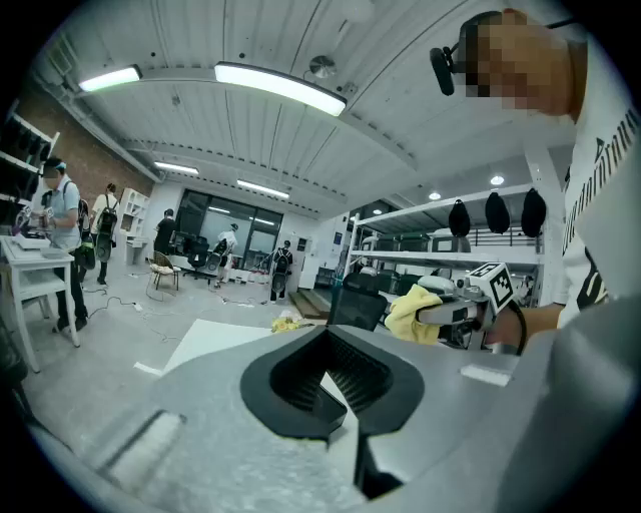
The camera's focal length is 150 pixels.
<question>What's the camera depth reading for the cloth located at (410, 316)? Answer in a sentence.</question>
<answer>The cloth located at (410, 316) is at a depth of 23 centimeters.</answer>
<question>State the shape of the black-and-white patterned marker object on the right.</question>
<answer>It is shaped like a cube.</answer>
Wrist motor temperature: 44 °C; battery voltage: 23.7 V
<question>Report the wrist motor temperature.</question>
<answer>44 °C</answer>
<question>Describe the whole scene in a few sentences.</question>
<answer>A wide fisheye view shows a bright workshop-like room with a pale ribbed ceiling and long lights. Several people stand in the background, some wearing backpacks, near tables, chairs and glass doors. In the foreground are black gripper parts, with a person in a white top, a yellow cloth and a storage rack to the right.</answer>
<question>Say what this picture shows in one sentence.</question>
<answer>It shows a fisheye view past a black gripper into a busy indoor workspace with people, shelves and a yellow cloth.</answer>
